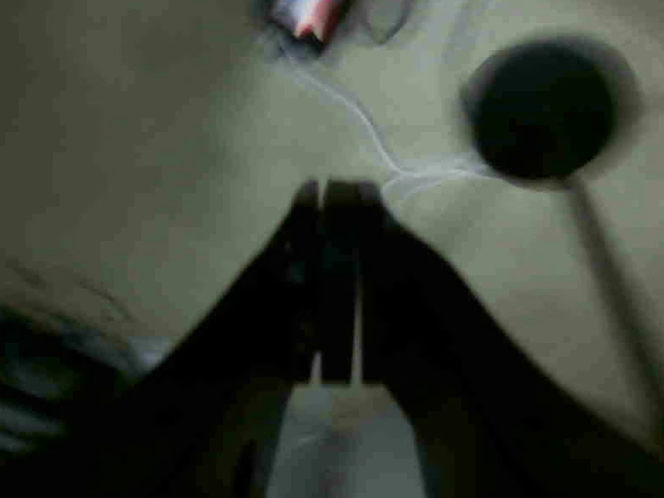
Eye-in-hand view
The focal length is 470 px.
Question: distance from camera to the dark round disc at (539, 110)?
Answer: It's 635 mm away.

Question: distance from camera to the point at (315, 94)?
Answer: It's 726 mm away.

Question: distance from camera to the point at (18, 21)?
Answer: It's 757 mm away.

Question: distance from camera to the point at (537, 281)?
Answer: It's 883 mm away.

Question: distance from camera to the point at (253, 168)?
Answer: It's 854 mm away.

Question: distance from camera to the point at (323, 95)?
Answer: It's 723 mm away.

